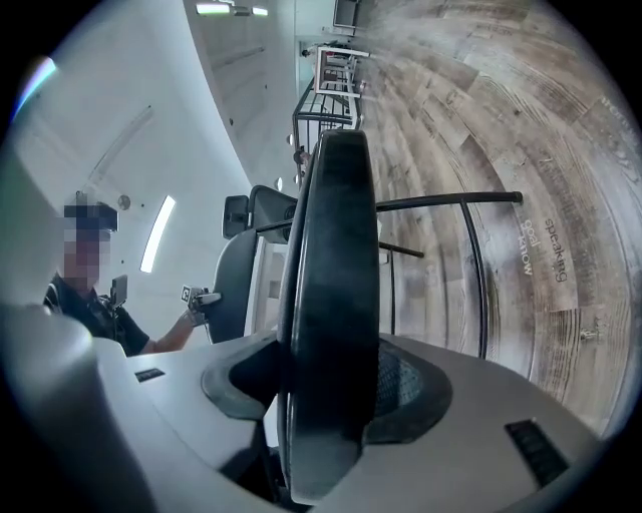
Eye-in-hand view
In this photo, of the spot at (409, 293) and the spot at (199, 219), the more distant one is the spot at (199, 219).
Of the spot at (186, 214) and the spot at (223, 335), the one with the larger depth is the spot at (186, 214).
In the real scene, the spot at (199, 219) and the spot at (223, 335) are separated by 4.16 meters, point to point.
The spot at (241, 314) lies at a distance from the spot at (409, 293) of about 0.69 meters.
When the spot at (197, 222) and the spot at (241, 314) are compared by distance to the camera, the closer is the spot at (241, 314).
